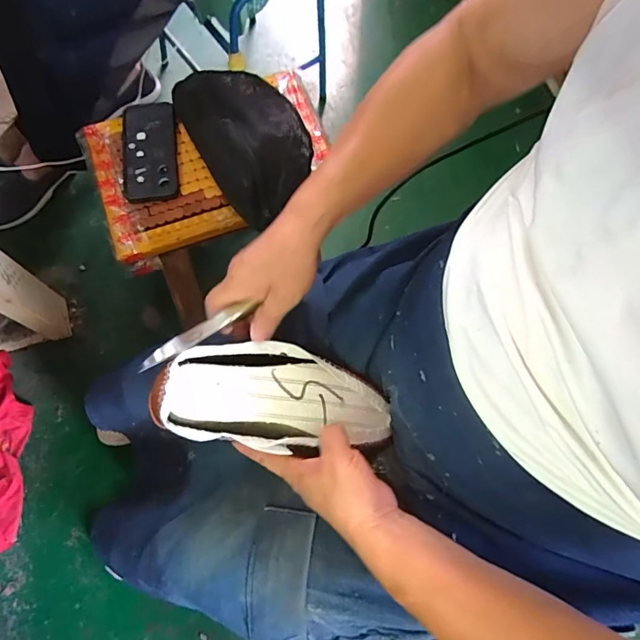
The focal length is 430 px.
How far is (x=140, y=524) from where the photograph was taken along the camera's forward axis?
475 millimetres

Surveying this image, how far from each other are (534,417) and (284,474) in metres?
0.219

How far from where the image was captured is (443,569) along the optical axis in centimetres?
31.9

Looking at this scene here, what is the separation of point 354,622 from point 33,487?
2.705 ft

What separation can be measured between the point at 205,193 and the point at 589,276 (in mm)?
509

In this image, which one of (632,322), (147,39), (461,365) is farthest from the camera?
(147,39)

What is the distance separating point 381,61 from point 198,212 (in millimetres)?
1146

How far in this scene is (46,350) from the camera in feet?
3.193

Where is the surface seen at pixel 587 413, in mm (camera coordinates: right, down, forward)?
(148, 53, 257)

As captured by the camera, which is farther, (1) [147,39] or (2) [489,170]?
(1) [147,39]

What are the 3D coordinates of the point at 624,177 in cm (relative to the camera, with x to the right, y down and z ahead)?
(15.9, -7.4, 25.0)

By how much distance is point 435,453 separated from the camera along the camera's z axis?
38.4 cm

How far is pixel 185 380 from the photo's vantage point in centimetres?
39.4

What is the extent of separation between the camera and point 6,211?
1.074 metres

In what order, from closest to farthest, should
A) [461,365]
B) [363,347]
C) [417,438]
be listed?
[461,365] < [417,438] < [363,347]

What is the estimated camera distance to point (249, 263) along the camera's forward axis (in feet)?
1.278

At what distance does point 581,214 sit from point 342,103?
3.953ft

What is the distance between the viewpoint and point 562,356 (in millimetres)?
272

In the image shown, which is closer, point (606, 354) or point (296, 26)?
point (606, 354)

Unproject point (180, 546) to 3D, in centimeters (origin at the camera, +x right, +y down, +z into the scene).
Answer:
(-15.2, 24.4, 44.0)

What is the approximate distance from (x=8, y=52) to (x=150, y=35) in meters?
0.258

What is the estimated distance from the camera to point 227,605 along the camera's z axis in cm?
41.3

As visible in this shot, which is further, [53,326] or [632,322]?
[53,326]
